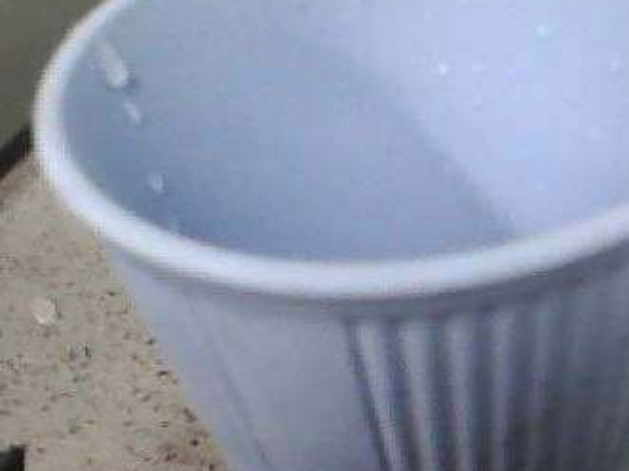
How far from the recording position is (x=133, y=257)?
0.291ft

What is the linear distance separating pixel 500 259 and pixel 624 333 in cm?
2.2

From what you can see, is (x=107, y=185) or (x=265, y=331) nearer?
(x=265, y=331)

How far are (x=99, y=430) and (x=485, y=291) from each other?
15.2cm

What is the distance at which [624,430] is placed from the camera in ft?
0.355

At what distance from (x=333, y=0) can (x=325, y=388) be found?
70 mm

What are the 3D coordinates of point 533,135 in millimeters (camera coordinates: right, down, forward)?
(34, -16, 143)

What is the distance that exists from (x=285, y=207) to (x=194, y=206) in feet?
0.066

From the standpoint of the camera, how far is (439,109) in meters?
0.149

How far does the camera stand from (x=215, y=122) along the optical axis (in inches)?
5.40

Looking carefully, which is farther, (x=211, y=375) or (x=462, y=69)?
(x=462, y=69)

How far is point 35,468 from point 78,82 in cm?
11.9

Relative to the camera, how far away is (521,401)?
0.093m

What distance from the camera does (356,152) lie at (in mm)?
153

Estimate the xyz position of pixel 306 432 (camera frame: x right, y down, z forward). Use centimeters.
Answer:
(-0.1, 2.1, 9.9)

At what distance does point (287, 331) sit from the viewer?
85mm

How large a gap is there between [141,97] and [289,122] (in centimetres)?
2.8

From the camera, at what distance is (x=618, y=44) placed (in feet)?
0.410

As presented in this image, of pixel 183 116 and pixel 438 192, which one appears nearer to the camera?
pixel 183 116

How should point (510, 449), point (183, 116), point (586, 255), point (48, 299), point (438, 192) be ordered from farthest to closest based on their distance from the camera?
1. point (48, 299)
2. point (438, 192)
3. point (183, 116)
4. point (510, 449)
5. point (586, 255)

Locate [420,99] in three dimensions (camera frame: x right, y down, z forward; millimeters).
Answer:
(17, -22, 149)

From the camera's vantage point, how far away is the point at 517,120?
144mm

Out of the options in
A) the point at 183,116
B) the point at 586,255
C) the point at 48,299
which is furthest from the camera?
the point at 48,299
